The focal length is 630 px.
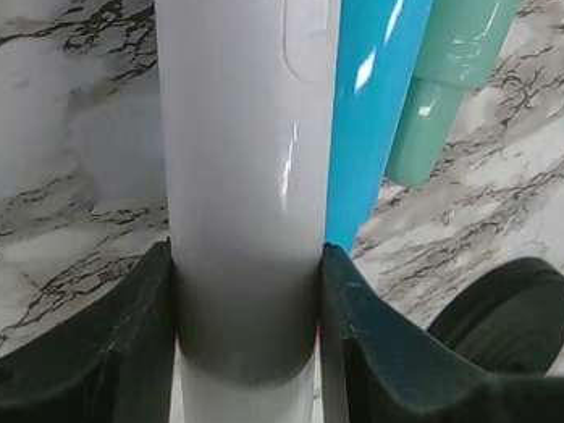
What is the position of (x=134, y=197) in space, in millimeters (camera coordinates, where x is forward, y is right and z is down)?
(165, -38, -4)

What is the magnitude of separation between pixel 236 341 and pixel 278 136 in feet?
0.147

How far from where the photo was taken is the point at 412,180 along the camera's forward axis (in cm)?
18.5

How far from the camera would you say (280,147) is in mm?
111

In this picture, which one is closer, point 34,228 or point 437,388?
point 437,388

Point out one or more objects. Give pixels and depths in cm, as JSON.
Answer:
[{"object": "white microphone", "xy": [235, 75], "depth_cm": 10.3}]

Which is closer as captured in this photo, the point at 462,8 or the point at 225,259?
the point at 225,259

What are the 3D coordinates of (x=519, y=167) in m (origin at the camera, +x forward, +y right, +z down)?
(0.257, 0.097, -0.018)

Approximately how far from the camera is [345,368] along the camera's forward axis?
87 millimetres

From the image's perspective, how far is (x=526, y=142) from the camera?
0.822 ft

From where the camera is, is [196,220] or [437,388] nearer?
[437,388]

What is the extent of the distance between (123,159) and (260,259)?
5.6cm

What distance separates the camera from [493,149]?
0.792 feet

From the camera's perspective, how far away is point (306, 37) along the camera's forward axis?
0.103 meters

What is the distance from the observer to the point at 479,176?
0.804 feet

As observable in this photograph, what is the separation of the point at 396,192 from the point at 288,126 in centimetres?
12.1

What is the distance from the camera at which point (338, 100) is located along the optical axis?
0.476ft
